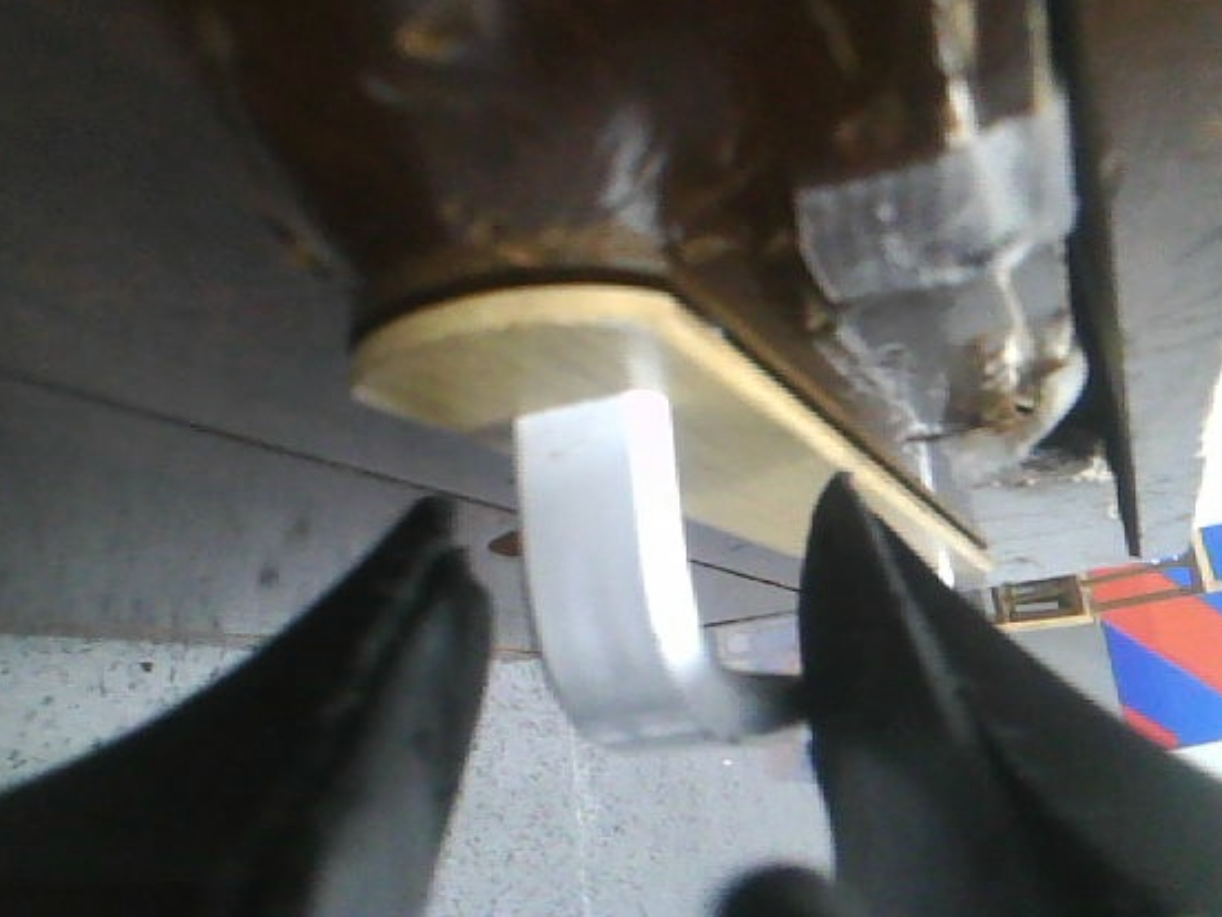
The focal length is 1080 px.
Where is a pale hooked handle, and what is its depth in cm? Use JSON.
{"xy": [618, 563], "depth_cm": 9.2}
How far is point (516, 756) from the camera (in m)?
0.35
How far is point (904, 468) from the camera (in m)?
0.15
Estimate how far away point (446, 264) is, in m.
0.08
